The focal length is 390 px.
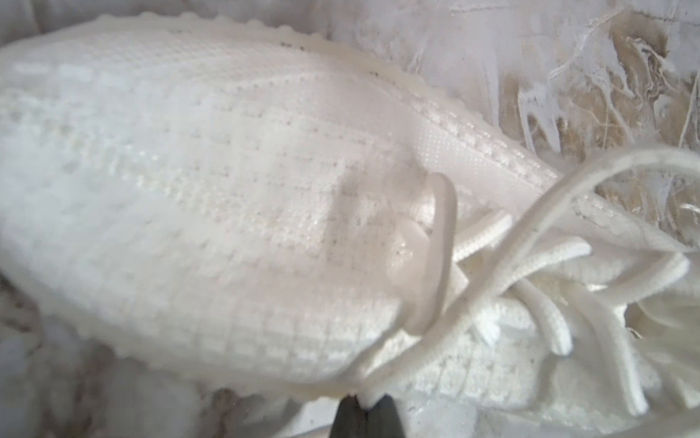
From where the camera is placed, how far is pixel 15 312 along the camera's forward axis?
0.10m

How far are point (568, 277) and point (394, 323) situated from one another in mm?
46

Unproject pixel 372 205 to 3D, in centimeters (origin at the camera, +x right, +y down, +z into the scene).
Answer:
(0.6, -0.3, 9.3)

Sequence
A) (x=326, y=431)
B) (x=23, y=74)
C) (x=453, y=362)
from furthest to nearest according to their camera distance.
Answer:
(x=326, y=431) → (x=453, y=362) → (x=23, y=74)

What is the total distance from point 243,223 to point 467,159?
0.204 ft

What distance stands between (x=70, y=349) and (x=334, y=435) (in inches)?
2.66

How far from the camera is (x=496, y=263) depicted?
0.09m

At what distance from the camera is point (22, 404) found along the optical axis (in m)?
0.10

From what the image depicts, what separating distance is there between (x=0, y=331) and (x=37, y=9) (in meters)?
0.07

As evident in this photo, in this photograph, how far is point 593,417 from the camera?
0.316 ft

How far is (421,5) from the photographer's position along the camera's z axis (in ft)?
0.45

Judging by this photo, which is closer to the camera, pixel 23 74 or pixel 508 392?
pixel 23 74

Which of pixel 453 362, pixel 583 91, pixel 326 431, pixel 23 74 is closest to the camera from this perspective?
pixel 23 74

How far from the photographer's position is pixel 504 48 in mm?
151

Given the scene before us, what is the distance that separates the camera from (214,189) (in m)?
0.08

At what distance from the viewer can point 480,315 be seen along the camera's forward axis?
8.9 cm

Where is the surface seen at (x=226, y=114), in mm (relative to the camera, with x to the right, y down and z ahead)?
(-26, -21, 83)

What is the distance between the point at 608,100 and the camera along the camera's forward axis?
0.17 meters

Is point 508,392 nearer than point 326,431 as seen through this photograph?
Yes

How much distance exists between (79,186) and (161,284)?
22 mm

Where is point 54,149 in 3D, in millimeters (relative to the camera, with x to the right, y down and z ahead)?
(-53, -12, 71)
